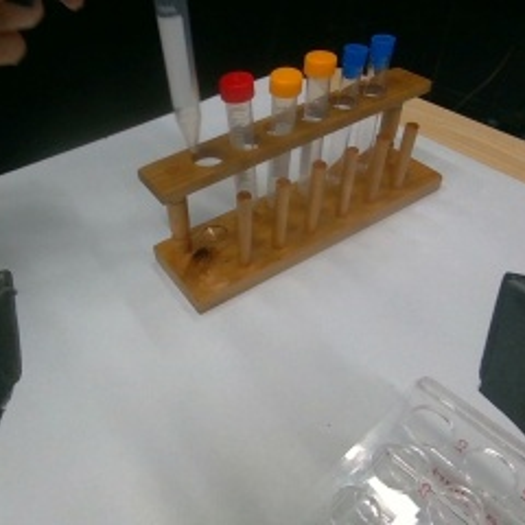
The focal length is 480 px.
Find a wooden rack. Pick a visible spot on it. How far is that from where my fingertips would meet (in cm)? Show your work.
Where the fingertips would meet: at (238, 289), depth ≈ 11.2 cm
Wooden rack: at (219, 257), depth ≈ 34.6 cm
Forward = object depth - fingertip depth = 34.6 - 11.2 = 23.4 cm
Right of the fingertips ≈ 0.5 cm
Down from the fingertips ≈ -1.0 cm
Total distance = √(forward² + right² + down²) = √(23.4² + 0.5² + (-1.0)²) = 23.4 cm
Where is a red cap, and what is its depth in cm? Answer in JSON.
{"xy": [237, 92], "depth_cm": 28.3}
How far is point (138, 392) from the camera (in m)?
0.287
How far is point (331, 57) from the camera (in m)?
0.315
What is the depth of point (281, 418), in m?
0.268
